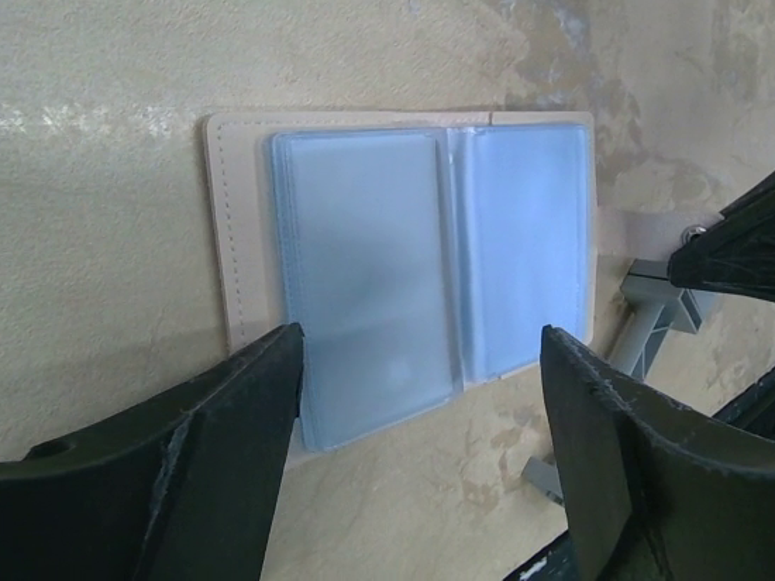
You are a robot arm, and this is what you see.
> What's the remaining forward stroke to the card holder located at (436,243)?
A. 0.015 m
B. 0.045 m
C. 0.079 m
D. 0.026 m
B
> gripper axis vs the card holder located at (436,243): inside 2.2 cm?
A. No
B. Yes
B
